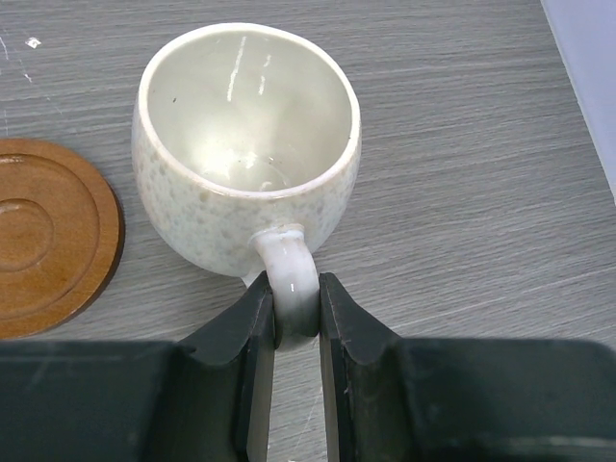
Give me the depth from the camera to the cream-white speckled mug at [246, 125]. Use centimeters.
roughly 17.7 centimeters
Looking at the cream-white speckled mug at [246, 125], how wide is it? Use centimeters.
roughly 8.0 centimeters
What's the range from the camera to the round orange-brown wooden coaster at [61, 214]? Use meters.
roughly 0.207 meters
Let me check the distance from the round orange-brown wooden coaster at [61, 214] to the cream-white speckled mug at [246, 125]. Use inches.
roughly 4.7 inches
